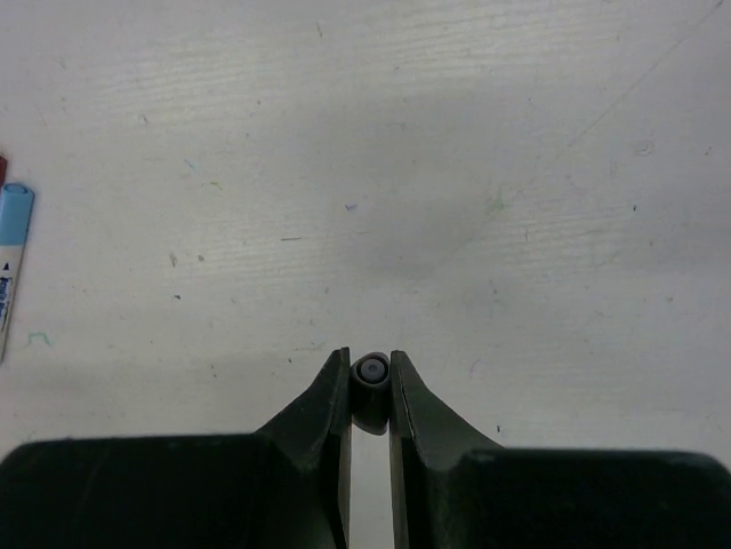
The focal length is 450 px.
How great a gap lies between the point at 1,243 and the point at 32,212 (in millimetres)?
21

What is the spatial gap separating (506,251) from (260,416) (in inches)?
6.33

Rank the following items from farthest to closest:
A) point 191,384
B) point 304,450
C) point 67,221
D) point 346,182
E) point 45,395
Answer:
point 45,395 → point 191,384 → point 67,221 → point 346,182 → point 304,450

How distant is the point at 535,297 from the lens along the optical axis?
0.20 meters

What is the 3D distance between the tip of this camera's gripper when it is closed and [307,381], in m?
0.10

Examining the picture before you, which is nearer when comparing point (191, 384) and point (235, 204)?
point (235, 204)

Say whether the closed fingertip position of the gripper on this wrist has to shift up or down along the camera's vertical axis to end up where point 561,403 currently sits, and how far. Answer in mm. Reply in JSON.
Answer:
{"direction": "down", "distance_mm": 42}

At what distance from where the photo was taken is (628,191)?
0.587 ft

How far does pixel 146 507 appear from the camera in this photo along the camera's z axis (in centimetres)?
3.0

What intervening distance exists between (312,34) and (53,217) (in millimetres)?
158

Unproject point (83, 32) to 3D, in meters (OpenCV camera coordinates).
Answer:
(-0.122, -0.104, 0.186)

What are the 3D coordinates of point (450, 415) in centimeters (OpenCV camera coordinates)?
(1.5, 2.7, 9.0)

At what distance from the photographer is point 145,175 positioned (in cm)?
20.6

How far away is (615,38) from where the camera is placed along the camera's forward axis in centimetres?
16.0

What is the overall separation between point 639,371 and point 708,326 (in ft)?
0.11

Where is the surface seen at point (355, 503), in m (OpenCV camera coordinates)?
(-0.011, 0.133, 0.267)

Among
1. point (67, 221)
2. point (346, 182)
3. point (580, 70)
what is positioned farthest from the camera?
point (67, 221)

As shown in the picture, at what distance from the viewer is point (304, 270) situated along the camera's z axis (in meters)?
0.21

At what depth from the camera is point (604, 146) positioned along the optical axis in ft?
0.57

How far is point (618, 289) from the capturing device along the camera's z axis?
7.67 inches

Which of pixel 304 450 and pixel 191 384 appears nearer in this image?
pixel 304 450

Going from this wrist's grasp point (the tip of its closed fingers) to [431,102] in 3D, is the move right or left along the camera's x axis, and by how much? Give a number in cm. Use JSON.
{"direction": "right", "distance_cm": 2.4}

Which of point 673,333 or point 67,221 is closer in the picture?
point 673,333

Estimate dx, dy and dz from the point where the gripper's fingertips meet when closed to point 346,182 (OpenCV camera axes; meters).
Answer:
(-0.011, -0.061, 0.045)

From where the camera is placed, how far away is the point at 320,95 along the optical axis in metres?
0.18

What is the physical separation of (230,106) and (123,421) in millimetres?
199
